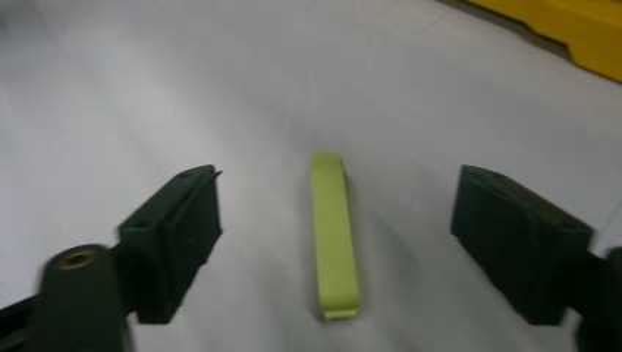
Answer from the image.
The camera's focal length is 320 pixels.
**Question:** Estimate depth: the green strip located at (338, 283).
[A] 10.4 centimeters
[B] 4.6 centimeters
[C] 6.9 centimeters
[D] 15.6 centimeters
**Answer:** [A]

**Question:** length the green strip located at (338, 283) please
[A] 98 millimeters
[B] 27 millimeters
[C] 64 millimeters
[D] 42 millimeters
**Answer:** [C]

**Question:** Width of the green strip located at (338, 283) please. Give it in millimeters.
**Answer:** 12 millimeters

